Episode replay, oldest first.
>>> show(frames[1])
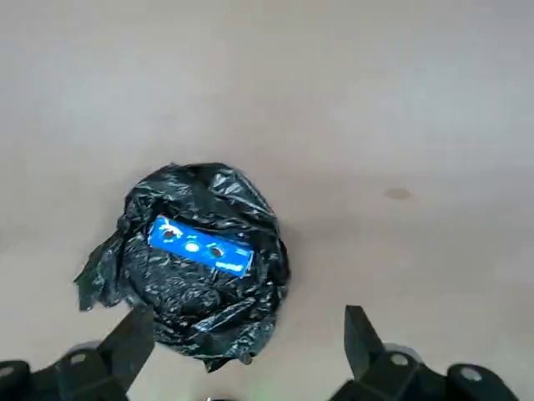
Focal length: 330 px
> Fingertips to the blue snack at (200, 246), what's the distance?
About 16.5 inches from the blue snack at (200, 246).
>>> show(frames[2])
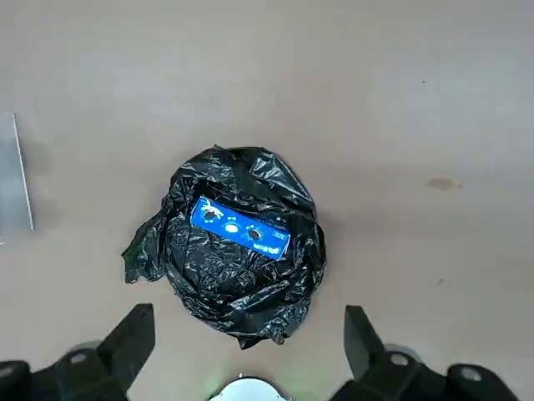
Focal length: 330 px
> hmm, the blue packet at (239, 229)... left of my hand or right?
Should be left.
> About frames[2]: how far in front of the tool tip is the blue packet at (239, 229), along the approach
Still 16.5 inches.
